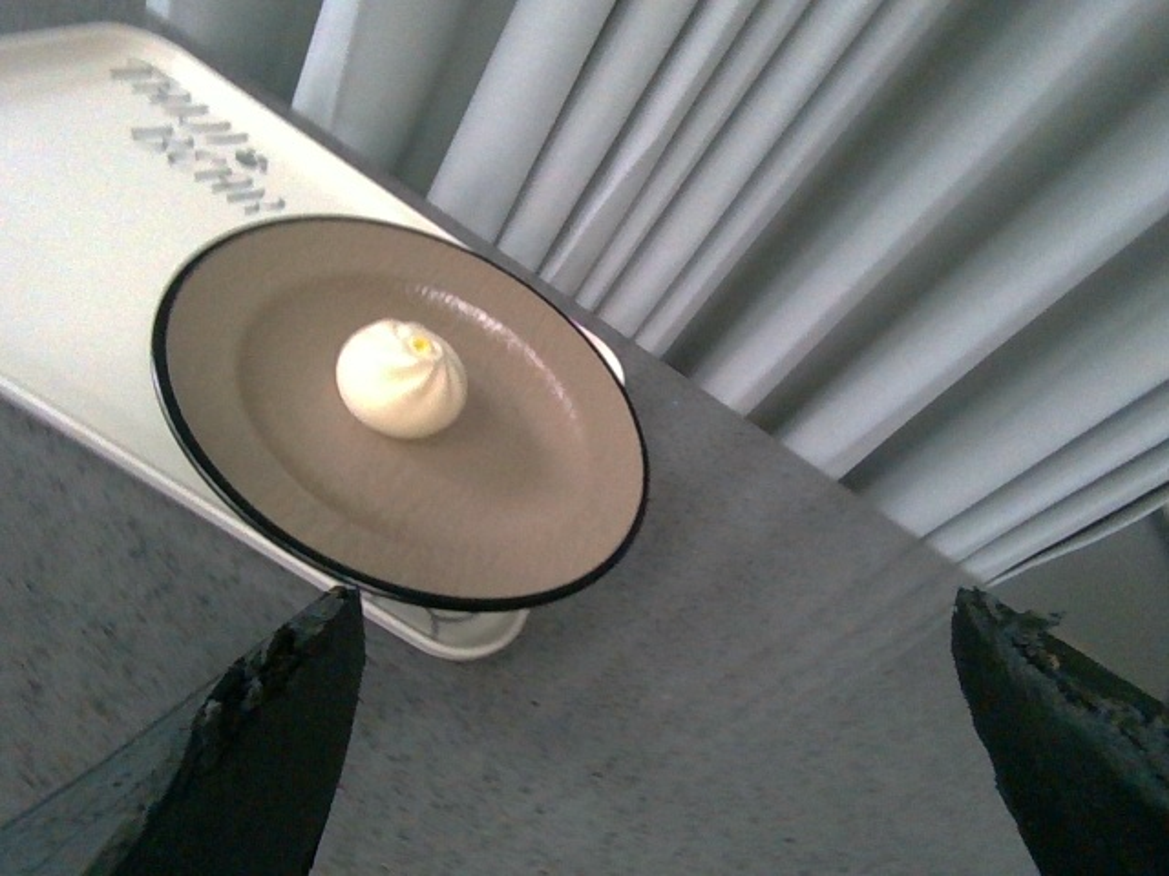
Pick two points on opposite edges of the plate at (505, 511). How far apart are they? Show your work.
Physical size ≈ 22.3 cm
Edge pixels: (170, 288), (631, 538)
Size in pixels = √((631 - 170)² + (538 - 288)²) = 524 px
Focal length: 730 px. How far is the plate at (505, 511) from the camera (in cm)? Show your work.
Distance = focal length · physical size / size in pixels = 730 · 22.3 / 524 = 31.1 cm
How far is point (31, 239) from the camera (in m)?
0.34
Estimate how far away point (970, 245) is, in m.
0.48
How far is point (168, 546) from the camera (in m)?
0.28
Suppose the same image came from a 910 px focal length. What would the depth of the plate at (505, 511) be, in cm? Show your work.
Distance = focal length · physical size / size in pixels = 910 · 22.3 / 524 = 38.7 cm
